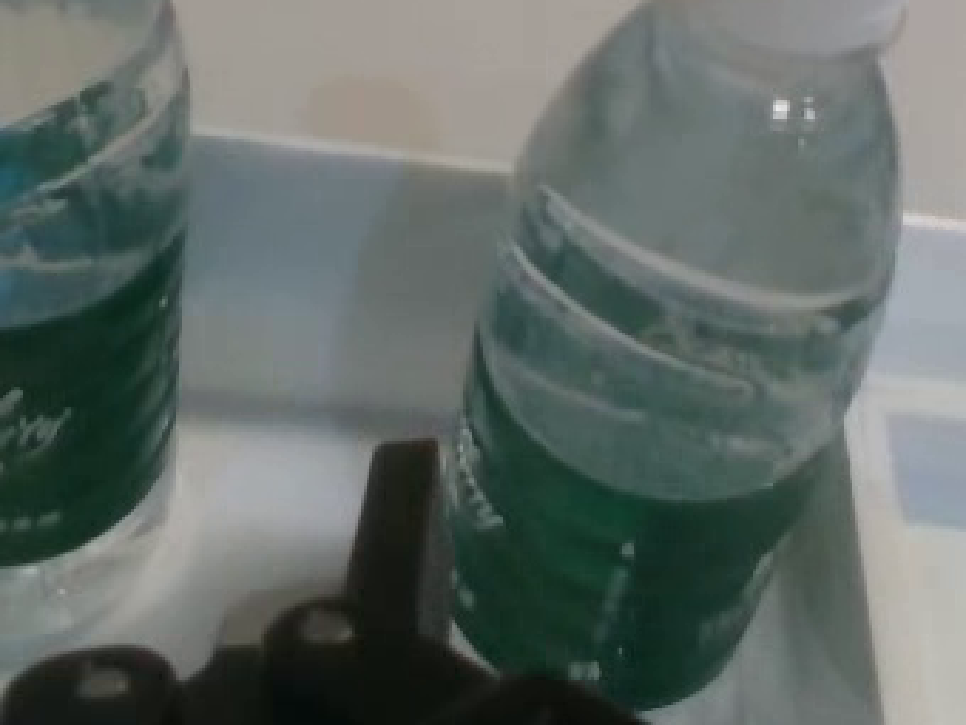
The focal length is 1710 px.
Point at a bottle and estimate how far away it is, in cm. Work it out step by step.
Position in the image: (686, 299)
Edges: (513, 205), (885, 298)
Span in the image = √((885 − 513)² + (298 − 205)²) = 383 px
Actual span ≈ 5.4 cm
Depth = focal length × actual span / span in the image = 1710 × 5.4 / 383 = 24.1 cm
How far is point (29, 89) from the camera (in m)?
0.236
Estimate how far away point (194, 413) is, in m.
0.365
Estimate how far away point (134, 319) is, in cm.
27.3
